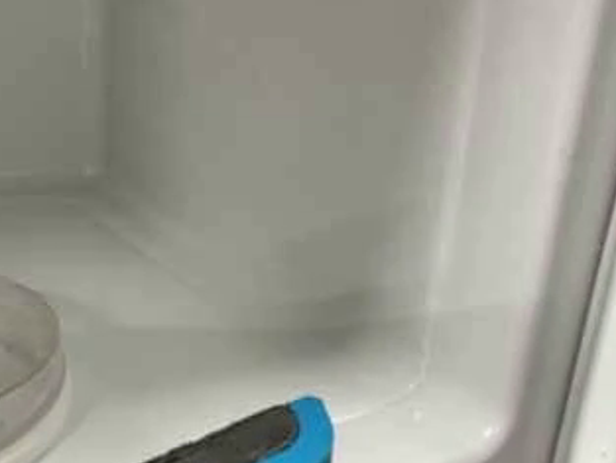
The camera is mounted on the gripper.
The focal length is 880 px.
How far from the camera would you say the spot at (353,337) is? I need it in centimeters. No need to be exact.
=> 27
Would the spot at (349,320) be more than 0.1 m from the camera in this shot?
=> yep
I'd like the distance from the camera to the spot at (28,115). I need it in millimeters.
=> 391
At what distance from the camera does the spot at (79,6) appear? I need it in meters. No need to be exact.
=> 0.38
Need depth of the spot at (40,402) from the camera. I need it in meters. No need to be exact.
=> 0.22
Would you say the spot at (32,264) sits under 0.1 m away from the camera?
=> nope
